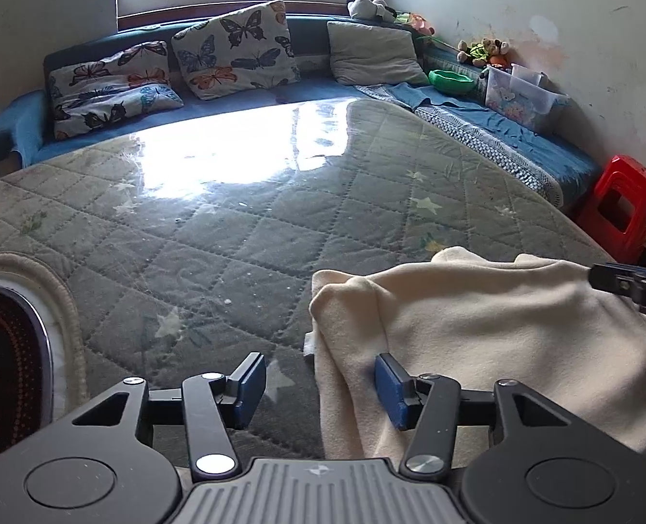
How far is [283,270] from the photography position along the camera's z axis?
9.34 inches

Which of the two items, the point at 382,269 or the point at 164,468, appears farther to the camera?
the point at 382,269

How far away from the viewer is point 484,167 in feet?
1.297

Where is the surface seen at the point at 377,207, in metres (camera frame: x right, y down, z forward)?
(0.047, -0.047, 0.303)

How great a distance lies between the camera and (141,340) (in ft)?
0.600

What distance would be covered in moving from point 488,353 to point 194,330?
0.535 feet

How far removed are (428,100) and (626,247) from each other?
1.171m

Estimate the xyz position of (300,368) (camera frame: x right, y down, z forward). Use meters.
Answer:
(-0.012, 0.055, 0.182)

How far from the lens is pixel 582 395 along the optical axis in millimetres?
154

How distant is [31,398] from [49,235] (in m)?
0.160

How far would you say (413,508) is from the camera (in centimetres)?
5.0

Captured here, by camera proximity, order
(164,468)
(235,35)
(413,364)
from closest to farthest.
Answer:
(164,468)
(413,364)
(235,35)

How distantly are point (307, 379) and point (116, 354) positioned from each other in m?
0.109

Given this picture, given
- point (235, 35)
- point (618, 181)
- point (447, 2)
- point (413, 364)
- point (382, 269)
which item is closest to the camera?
point (413, 364)

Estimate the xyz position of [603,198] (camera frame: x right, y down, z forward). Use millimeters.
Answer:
(1243, -293, 1224)

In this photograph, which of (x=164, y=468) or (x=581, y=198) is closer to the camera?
(x=164, y=468)

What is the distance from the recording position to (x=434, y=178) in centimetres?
35.5

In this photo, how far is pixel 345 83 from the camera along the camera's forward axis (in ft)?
5.841

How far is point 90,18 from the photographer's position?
1199mm

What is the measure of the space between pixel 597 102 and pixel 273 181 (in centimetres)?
192.4

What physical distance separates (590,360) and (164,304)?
0.268m

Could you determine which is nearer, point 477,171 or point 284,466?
point 284,466

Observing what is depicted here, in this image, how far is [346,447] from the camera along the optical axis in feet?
0.461
